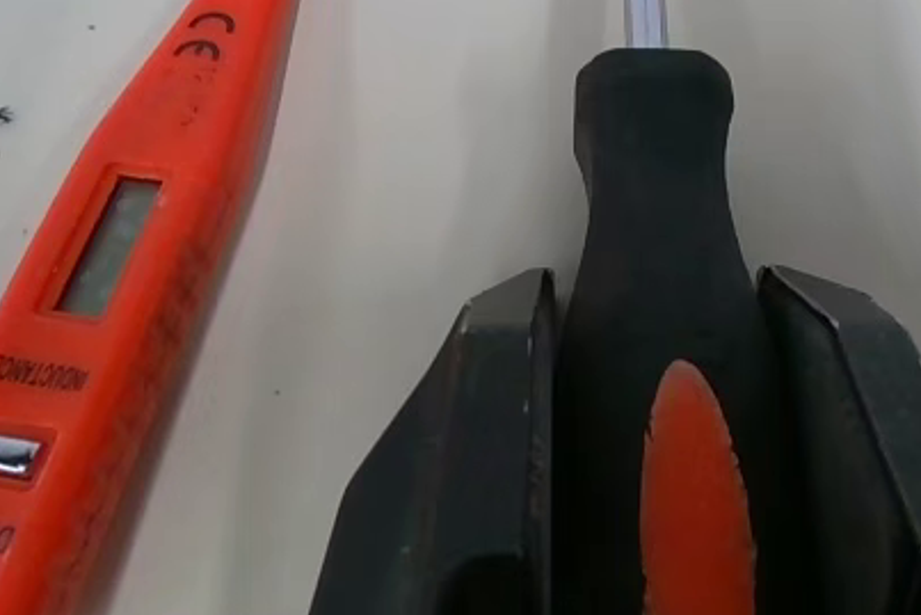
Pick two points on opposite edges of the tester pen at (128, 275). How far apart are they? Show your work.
Actual span ≈ 1.8 cm
Endpoints: (36, 233), (204, 311)
Span in pixels = sqrt((204 - 36)^2 + (311 - 233)^2) = 185 px
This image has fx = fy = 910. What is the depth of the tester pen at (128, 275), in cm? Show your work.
Depth = focal length * actual span / span in pixels = 910 * 1.8 / 185 = 8.9 cm
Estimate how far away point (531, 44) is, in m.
0.117
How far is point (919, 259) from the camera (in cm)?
10.7
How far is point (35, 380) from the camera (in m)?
0.084
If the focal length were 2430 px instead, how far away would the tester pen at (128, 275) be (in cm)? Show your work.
Depth = focal length * actual span / span in pixels = 2430 * 1.8 / 185 = 23.6 cm
